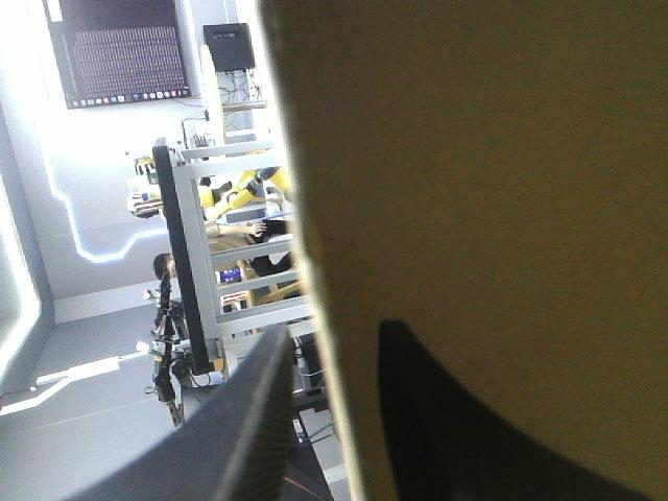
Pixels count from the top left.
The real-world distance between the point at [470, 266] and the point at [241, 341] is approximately 1.69 metres.
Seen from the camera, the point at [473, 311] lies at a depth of 0.14 metres.
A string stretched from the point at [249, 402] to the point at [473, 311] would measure 0.08 metres.
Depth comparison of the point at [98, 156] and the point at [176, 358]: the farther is the point at [98, 156].
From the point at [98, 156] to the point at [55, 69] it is 0.70 metres.
